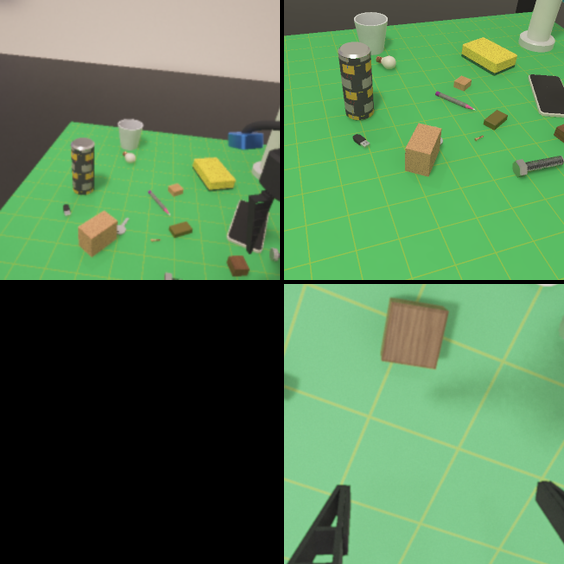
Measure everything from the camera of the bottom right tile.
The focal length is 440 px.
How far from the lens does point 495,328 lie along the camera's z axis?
0.796 feet

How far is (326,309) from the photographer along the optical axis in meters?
0.227

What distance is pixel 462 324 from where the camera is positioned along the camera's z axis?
239 mm

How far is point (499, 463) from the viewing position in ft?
0.901

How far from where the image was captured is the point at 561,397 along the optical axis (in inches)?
10.34

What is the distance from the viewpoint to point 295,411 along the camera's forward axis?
0.808 feet

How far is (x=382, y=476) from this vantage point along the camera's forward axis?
0.883ft

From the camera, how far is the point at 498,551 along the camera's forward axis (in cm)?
30.0
